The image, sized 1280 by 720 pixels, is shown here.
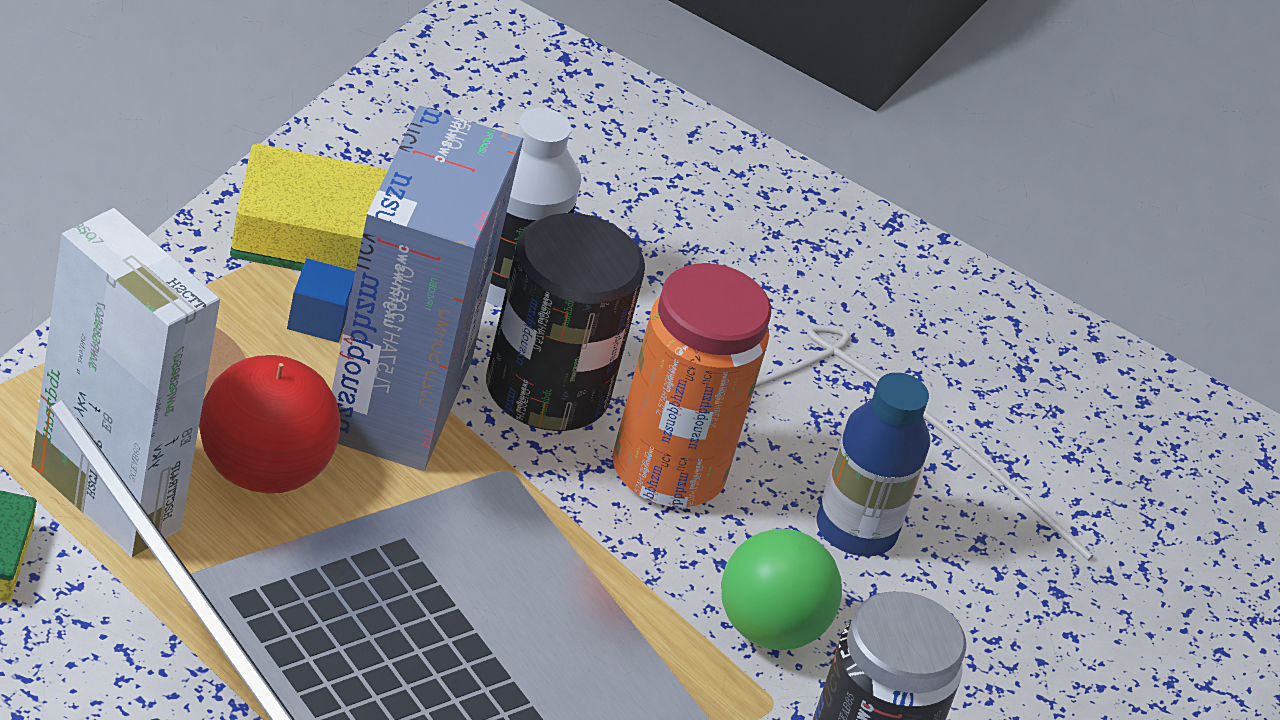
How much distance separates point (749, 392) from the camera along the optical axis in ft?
7.216

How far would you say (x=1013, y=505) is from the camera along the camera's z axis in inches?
90.71

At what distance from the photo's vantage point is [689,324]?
2.156m

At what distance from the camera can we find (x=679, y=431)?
2.199 metres

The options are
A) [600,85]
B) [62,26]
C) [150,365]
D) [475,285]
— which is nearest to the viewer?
[150,365]

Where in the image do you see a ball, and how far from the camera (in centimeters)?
(781, 589), 213.6 centimeters

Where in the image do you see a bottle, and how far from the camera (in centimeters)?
[876, 468], 220.1 centimeters

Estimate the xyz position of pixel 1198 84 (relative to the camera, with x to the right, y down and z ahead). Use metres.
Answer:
(0.529, -0.261, 3.738)

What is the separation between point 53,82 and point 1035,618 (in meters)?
1.439

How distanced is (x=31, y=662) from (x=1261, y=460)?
0.764 meters

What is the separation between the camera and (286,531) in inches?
85.59

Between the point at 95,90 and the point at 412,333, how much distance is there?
132.3cm

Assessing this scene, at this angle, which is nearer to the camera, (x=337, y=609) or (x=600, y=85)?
(x=337, y=609)

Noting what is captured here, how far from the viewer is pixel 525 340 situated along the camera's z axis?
7.317ft

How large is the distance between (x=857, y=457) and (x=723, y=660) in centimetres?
13.9

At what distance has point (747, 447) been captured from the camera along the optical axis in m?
2.295

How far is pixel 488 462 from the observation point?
7.362ft

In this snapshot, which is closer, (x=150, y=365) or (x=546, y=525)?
(x=150, y=365)

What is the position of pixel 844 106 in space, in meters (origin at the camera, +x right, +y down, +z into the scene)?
(0.187, -0.232, 3.608)
